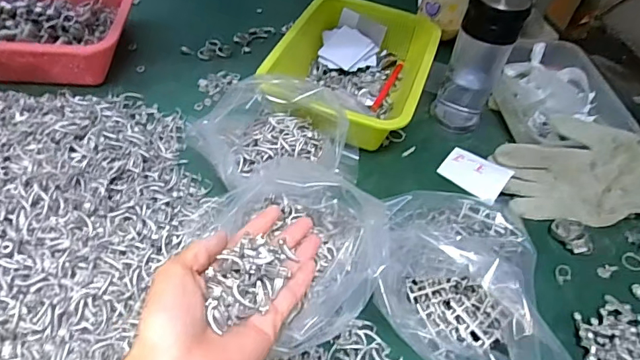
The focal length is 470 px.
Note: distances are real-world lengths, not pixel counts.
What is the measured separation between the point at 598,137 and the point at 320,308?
1.323 ft

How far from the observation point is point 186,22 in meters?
0.727

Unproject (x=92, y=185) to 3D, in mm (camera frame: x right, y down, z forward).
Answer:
(-226, 6, 458)

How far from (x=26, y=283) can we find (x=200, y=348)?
24.2 cm

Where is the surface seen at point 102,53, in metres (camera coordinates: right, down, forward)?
(-0.281, -0.164, 0.589)

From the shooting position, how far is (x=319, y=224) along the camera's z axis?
449 mm

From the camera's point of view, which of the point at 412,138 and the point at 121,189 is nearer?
the point at 121,189

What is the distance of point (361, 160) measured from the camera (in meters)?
0.585

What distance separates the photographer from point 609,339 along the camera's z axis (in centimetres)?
44.2

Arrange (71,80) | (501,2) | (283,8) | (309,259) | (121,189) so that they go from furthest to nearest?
(283,8)
(71,80)
(501,2)
(121,189)
(309,259)

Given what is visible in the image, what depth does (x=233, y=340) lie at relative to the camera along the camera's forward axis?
0.262 meters

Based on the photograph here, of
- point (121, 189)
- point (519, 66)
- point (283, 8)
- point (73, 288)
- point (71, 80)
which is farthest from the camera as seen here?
point (283, 8)

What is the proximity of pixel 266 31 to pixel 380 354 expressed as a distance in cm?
52.2

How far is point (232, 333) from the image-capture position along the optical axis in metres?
0.267

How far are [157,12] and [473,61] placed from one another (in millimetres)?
492

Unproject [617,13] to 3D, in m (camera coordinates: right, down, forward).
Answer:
(1.447, -0.814, 2.318)

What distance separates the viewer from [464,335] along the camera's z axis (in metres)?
0.429

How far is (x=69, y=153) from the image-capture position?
467 millimetres

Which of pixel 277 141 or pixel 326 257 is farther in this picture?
pixel 277 141

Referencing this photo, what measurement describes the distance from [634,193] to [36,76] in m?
0.734

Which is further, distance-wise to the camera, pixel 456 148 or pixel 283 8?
pixel 283 8

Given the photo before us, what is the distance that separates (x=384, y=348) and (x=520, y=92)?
42.3 cm

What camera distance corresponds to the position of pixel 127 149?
50.0 centimetres
